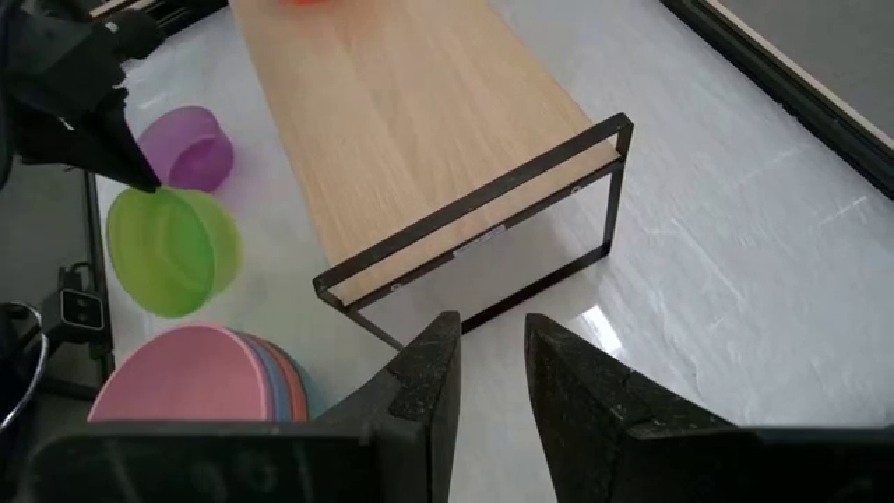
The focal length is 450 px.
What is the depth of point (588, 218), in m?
0.430
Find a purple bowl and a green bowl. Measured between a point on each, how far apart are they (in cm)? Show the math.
Purple bowl: pixel (185, 141), depth ≈ 57.2 cm
Green bowl: pixel (172, 232), depth ≈ 39.3 cm
Gap in the image plane ≈ 15.8 cm
Depth gap = 57.2 - 39.3 = 17.9 cm
Distance = √(gap in the image plane² + depth gap²) = √(15.8² + 17.9²) = 23.9 cm
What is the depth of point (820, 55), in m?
0.442
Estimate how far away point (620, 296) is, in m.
0.395
